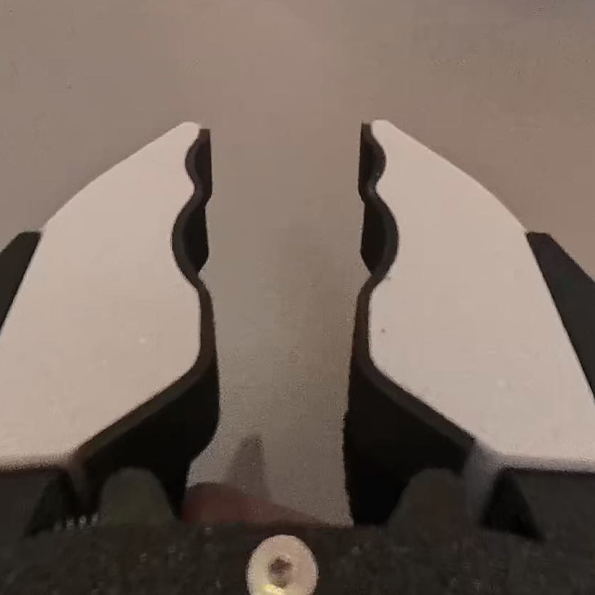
estimated depth of pixel (245, 456) - 7.8 inches
proximity winner pixel (542, 518) vs pixel (102, 186) - pixel (542, 518)
nearer item, pixel (497, 163) vs pixel (131, 291) - pixel (131, 291)
viewer distance to pixel (224, 228) - 9.3 inches
pixel (447, 323) distance to camera - 3.1 inches
estimated 3D distance, pixel (131, 291) to pixel (542, 518) - 2.2 inches
